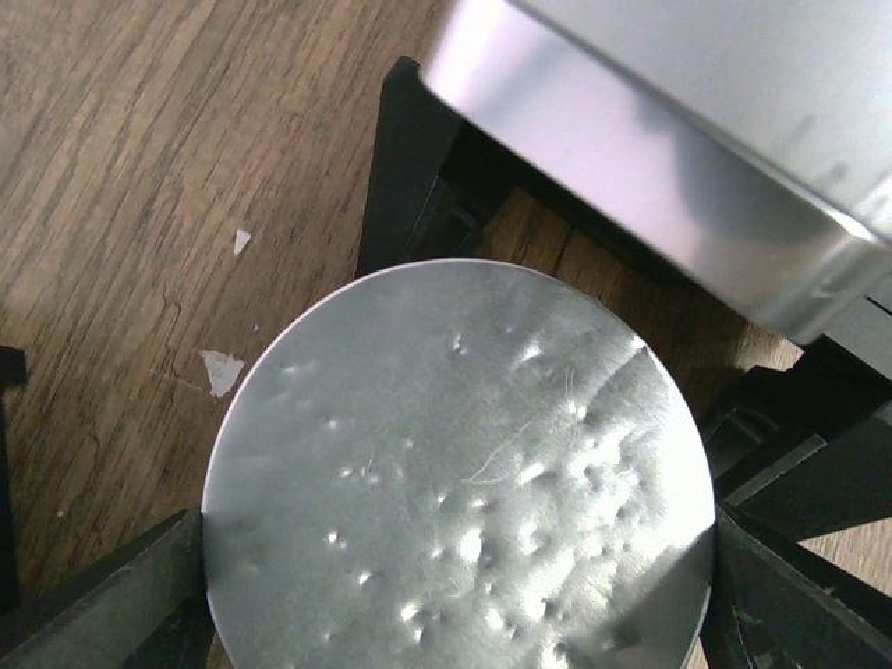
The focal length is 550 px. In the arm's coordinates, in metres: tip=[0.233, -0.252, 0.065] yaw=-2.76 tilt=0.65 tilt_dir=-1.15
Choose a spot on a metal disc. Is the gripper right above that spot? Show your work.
Metal disc: pixel (460, 474)
Spot straight below the gripper: (455, 538)
Offset right in the image ≈ 0.002 m
Offset up in the image ≈ 0.011 m
Image right, in the arm's axes = (cos(yaw), sin(yaw)) = (cos(-2.76), sin(-2.76)) = (-0.928, -0.372)
Image up, in the arm's axes = (-sin(yaw), cos(yaw)) = (0.372, -0.928)
Move = offset right · image right + offset up · image up = 0.002 · (-0.928, -0.372) + 0.011 · (0.372, -0.928) = (0.002, -0.011) m
Target = tip + move = (0.233, -0.252) + (0.002, -0.011) = (0.235, -0.263) m
Length of the move = √(0.002² + (-0.011)²) = 0.011 m
Lined up (within 0.02 m)? 0.011 < 0.02, so yes
